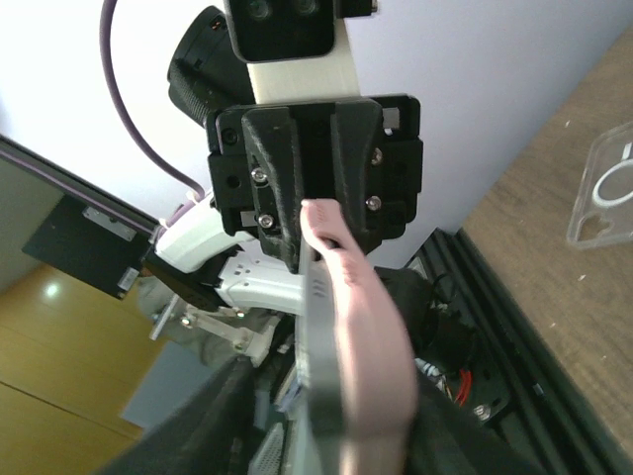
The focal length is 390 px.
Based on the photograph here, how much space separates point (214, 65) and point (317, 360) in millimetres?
211

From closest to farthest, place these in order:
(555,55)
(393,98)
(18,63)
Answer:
(393,98)
(555,55)
(18,63)

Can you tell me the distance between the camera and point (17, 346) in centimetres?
309.8

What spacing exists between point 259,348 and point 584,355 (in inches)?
45.47

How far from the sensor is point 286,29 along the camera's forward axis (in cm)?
15.3

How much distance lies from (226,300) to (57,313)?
11.653 ft

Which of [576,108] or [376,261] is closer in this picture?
[576,108]

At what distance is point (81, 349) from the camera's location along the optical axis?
3238 mm

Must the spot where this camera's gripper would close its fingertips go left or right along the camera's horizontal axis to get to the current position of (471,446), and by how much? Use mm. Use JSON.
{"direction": "right", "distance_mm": 21}

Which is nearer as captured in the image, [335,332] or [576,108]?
[335,332]

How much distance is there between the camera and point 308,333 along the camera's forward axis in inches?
2.89

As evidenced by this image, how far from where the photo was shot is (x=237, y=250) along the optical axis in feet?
1.651

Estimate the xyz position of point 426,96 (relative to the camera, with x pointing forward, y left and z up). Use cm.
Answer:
(63.6, -18.6, 23.3)

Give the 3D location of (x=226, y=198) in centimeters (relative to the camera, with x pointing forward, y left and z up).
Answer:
(19.1, 4.3, 1.9)

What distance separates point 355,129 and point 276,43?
0.049 metres

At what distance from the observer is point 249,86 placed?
0.763ft

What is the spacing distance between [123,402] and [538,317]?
11.700ft

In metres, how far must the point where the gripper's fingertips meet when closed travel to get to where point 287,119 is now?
0.101

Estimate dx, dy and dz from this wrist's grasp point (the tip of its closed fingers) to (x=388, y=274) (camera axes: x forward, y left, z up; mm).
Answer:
(346, -82, -8)

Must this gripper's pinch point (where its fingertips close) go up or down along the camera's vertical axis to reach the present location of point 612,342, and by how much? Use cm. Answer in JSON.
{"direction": "down", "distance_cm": 5.3}

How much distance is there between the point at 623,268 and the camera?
343 mm

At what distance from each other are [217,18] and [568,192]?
0.434 m

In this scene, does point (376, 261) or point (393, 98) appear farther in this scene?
point (376, 261)

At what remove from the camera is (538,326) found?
15.60 inches

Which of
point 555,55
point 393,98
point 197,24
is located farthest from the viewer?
point 555,55

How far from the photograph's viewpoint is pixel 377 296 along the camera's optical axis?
7.2cm

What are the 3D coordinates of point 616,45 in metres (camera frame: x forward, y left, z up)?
(0.520, -0.410, 0.261)
